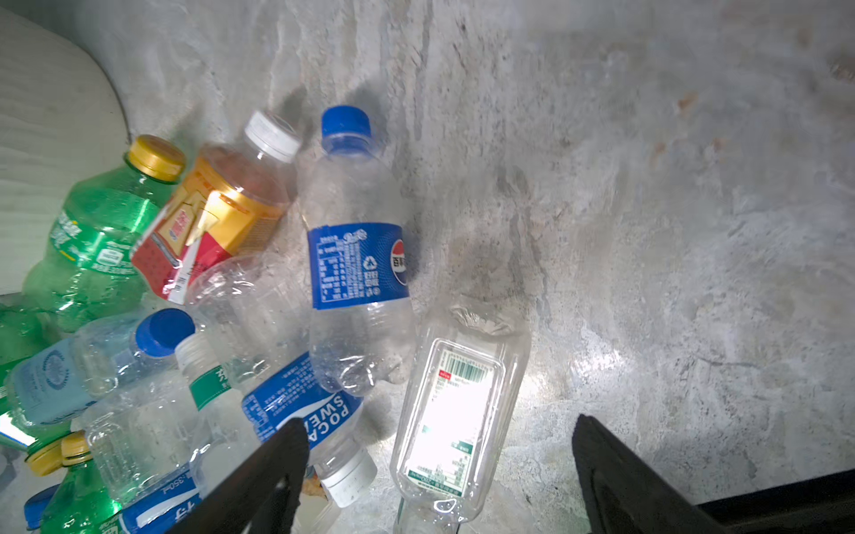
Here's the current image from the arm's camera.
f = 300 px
### If objects were handed over in order from the top of the image to the bottom, which of the blue-labelled bottle at (352, 203) or the green bottle at (84, 284) would be handed over first?
The blue-labelled bottle

### If I put my fingers on the right side of the blue-labelled bottle at (352, 203), from the camera's view, are they between the blue-labelled bottle at (352, 203) and the green bottle at (84, 284)?
No

### In OpenGL-style texture coordinates with v = 0 at the bottom of the image, which has the greater v, the green bottle at (84, 284) or the blue-labelled bottle at (352, 203)?
The blue-labelled bottle

### Loading items starting from the right side of the image, is the green bottle at (84, 284) loaded before or after the blue-labelled bottle at (352, 203)?
After

